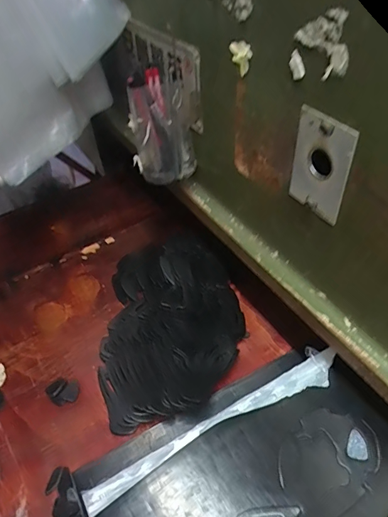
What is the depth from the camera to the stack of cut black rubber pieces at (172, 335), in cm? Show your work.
Edges: (172, 238), (172, 416)
Actual size parallel to the image plane ≈ 23.3 cm
Size in the image = 416 − 238 = 178 px
Focal length ≈ 410 px
Distance = focal length × actual size ÷ size in the image = 410 × 23.3 ÷ 178 = 53.7 cm
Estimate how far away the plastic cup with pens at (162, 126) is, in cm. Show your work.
Edges: (146, 68), (171, 183)
Actual size parallel to the image plane ≈ 15.0 cm
Size in the image = √((171 − 146)² + (183 − 68)²) = 118 px
Distance = focal length × actual size ÷ size in the image = 410 × 15.0 ÷ 118 = 52.1 cm
